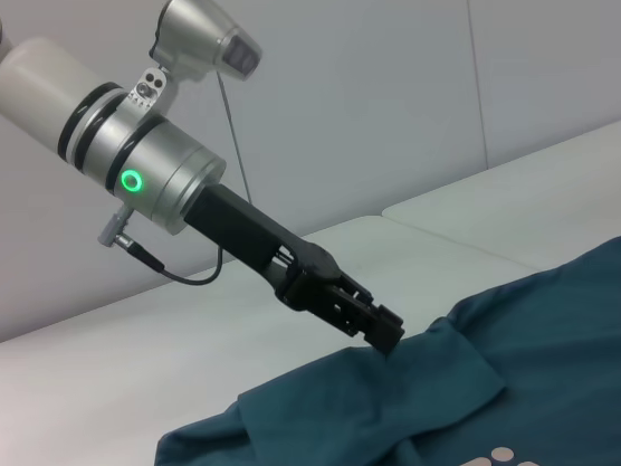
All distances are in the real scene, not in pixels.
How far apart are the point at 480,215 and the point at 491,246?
10.9 centimetres

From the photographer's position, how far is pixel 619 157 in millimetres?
959

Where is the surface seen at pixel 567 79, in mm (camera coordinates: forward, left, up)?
(1095, -417, 248)

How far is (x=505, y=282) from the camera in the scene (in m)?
0.67

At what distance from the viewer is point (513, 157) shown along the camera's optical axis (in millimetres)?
1079

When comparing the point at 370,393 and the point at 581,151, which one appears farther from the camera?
the point at 581,151

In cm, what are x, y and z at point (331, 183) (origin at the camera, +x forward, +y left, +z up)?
(95.8, -2.9, 7.0)

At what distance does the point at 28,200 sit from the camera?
2.630 feet

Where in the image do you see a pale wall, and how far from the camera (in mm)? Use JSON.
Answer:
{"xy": [403, 91], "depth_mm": 972}

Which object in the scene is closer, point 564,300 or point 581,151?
point 564,300

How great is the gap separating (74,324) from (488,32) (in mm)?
712

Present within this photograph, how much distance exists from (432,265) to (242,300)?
0.22 metres

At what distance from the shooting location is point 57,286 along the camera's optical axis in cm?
84.2

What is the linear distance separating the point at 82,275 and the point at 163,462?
42.5 centimetres

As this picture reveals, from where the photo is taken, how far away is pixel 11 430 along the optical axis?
606 mm

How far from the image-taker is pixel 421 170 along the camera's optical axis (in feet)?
3.33

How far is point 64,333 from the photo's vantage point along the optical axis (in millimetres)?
794

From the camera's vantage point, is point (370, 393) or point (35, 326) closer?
point (370, 393)
